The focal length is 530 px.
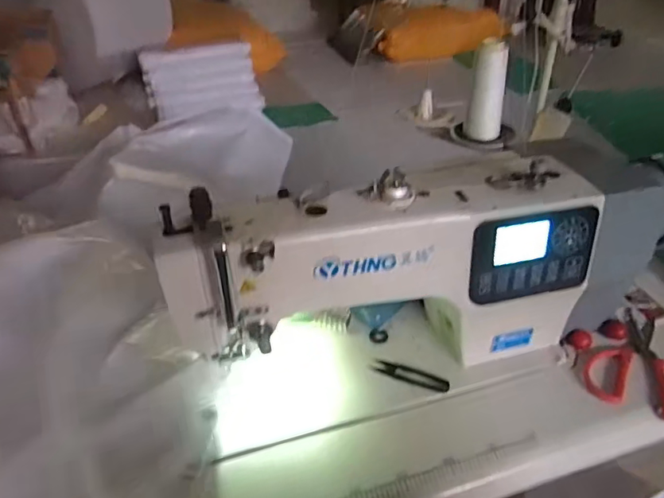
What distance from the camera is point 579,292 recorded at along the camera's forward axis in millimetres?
613

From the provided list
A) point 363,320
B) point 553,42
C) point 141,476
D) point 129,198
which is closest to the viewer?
point 141,476

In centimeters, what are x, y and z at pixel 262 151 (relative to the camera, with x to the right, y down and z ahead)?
(-20.3, -29.0, 159.2)

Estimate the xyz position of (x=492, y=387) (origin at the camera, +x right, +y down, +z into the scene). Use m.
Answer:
(0.197, 0.170, 0.633)

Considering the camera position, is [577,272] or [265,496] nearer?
[265,496]

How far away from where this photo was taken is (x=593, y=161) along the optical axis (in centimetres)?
69.4

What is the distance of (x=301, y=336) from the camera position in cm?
70.1

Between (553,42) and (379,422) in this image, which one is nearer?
(379,422)

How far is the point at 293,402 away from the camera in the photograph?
2.206 feet

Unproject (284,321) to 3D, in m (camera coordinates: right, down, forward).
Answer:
(-0.063, 0.097, 0.711)

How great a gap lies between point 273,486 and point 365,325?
0.790ft

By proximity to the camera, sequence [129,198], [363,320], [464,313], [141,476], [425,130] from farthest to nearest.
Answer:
[129,198] → [425,130] → [363,320] → [464,313] → [141,476]

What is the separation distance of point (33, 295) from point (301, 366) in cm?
35.0

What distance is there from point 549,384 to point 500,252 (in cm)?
19.4

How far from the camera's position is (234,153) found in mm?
1546

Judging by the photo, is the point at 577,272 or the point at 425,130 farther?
the point at 425,130

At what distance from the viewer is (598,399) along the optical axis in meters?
0.602

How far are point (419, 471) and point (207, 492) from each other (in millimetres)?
213

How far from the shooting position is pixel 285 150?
1647mm

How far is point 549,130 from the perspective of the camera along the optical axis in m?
0.889

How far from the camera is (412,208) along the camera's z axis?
525 millimetres

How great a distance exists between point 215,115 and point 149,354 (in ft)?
3.159

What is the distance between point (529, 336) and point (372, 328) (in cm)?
20.2
